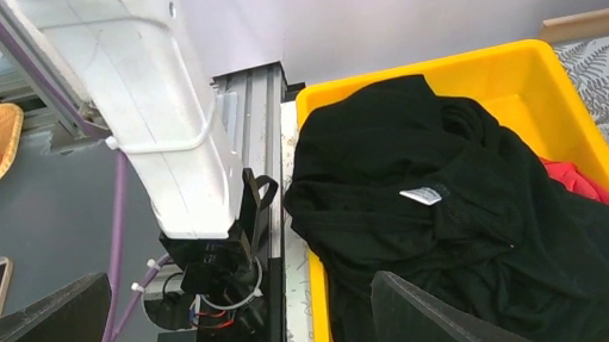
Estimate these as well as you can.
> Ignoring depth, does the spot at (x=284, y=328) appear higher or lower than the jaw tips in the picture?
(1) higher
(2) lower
(2) lower
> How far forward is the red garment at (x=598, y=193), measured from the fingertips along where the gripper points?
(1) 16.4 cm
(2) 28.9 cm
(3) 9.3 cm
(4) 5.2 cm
(1) 16.4 cm
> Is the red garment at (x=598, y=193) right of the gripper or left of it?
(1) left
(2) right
(2) right
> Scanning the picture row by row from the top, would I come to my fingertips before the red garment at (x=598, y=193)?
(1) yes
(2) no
(2) no
